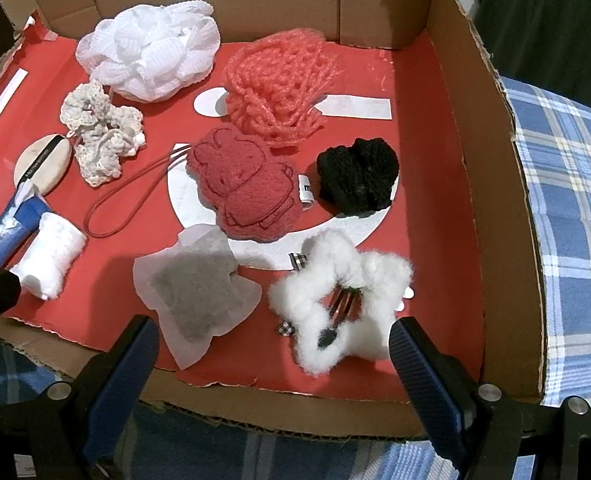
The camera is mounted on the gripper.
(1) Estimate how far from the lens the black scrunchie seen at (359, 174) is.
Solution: About 6.3 in.
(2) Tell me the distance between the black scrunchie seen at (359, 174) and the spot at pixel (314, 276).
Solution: About 2.1 in.
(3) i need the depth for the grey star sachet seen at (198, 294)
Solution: About 6.0 in.
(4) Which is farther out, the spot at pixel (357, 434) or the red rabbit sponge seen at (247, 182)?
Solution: The red rabbit sponge seen at (247, 182).
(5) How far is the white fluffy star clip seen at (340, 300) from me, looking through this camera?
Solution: About 5.9 in.
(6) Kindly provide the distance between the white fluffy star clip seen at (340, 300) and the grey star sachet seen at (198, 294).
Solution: About 2.5 in.
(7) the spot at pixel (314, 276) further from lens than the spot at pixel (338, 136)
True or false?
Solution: False.
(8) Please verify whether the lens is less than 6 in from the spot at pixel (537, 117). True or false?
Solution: False.
